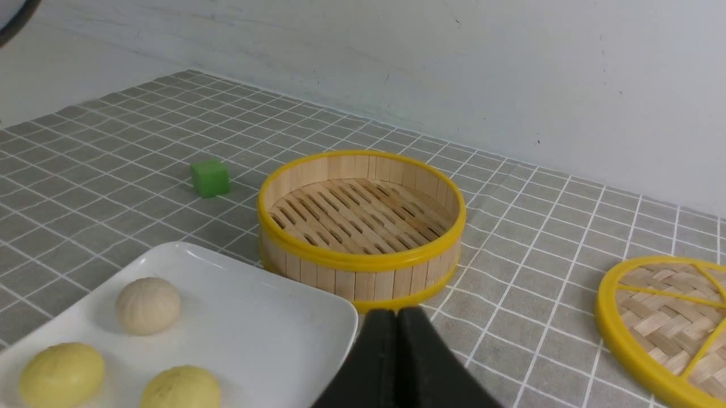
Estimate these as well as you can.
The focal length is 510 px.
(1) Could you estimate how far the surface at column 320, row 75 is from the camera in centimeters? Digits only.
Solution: 96.2
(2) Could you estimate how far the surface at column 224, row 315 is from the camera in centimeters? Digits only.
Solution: 47.9
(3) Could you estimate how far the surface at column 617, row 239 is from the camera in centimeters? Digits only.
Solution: 64.3
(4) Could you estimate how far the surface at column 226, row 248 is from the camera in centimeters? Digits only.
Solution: 58.1
